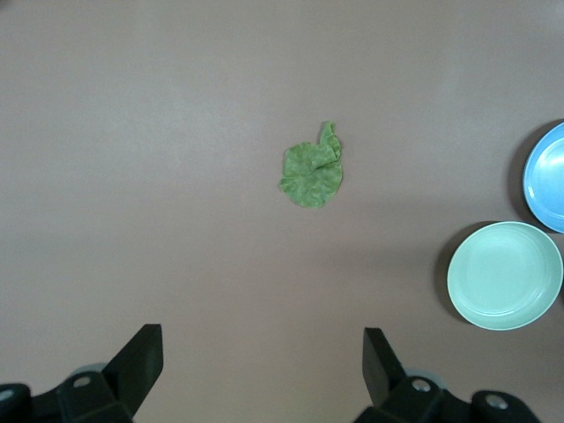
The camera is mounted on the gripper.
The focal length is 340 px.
Please tell me the depth of pixel [100, 172] as seen from the camera.
~61.5 cm
Taking 40 cm as the threshold, is the mint plate at [504, 276] beyond it from the camera?
yes
Range to pixel [25, 397]?
~10.5 cm
How far from the camera would you say pixel [194, 18] is?
~57.3 cm
Depth of pixel [449, 325] from the viewer?
~63.9 cm
please estimate depth for pixel [329, 292]
~63.6 cm
How far from the camera would you say pixel [438, 148] is?
~59.3 cm
